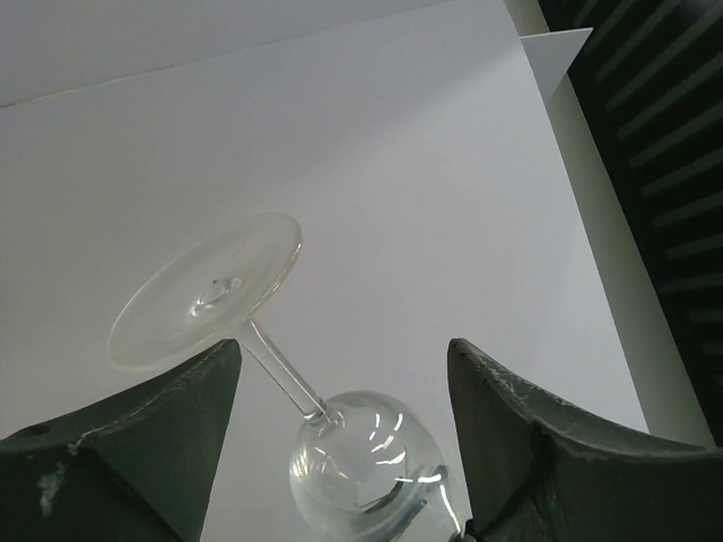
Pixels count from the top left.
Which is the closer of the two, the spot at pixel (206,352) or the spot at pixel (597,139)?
spot at pixel (206,352)

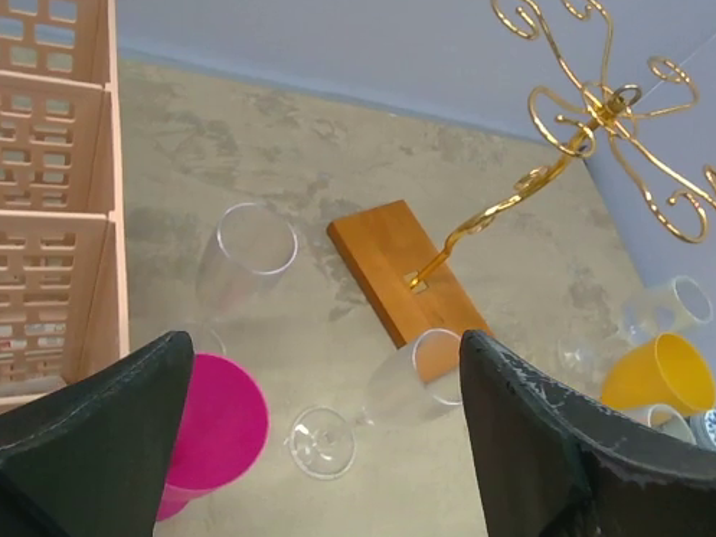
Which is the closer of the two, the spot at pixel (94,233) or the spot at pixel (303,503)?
spot at pixel (94,233)

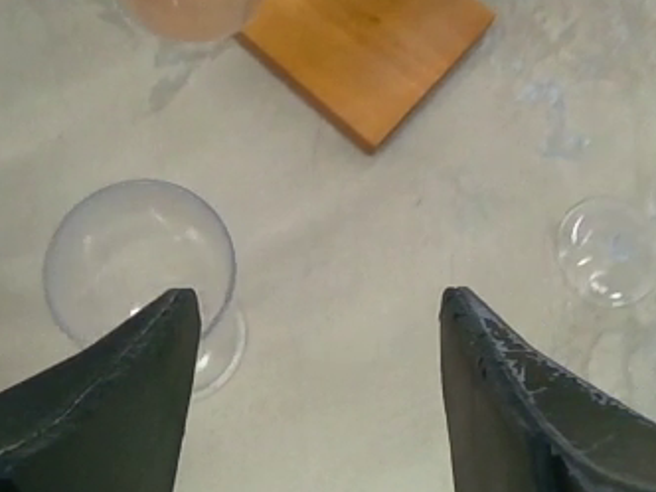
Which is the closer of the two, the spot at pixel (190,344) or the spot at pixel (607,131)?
spot at pixel (190,344)

